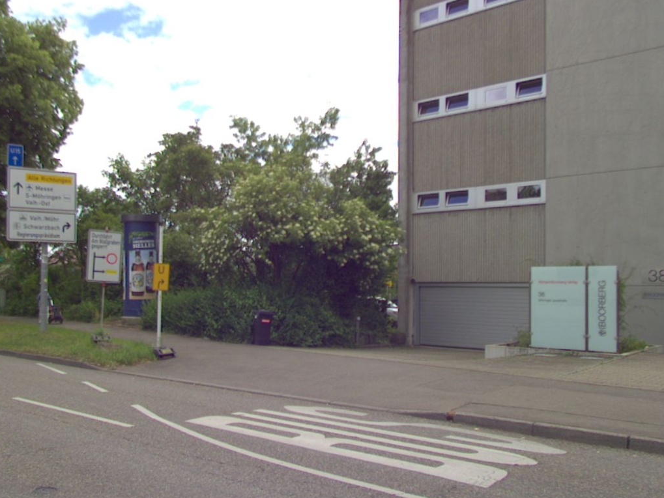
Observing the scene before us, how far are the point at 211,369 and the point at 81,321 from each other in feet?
52.9

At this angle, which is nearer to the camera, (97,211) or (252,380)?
(252,380)

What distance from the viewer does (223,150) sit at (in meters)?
23.5

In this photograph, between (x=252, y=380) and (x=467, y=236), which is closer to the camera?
(x=252, y=380)

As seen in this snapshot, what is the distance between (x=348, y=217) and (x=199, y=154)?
5155mm

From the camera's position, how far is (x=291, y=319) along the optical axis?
18326mm

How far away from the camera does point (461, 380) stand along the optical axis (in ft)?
35.7

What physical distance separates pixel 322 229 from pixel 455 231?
6.24m

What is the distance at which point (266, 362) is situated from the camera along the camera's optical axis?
13.9 meters

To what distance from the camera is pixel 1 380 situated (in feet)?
37.4

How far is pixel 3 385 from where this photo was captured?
10.8 metres

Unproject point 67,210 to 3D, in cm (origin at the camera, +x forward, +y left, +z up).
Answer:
(1922, 809, 114)

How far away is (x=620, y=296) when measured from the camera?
14.1 meters

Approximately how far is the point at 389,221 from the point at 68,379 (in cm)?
1421

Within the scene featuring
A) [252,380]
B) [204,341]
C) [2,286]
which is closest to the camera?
[252,380]

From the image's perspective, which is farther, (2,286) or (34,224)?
(2,286)

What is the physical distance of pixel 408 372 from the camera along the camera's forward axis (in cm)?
1179

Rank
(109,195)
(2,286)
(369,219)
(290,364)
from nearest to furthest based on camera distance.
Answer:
(290,364) → (369,219) → (109,195) → (2,286)

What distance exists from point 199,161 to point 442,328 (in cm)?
1001

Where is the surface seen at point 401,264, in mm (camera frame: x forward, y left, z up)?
(23479, -2412, -556)

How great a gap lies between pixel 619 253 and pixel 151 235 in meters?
15.9

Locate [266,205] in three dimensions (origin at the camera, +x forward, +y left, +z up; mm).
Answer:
(17958, 1825, 1156)

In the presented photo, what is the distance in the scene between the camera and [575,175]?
66.6ft
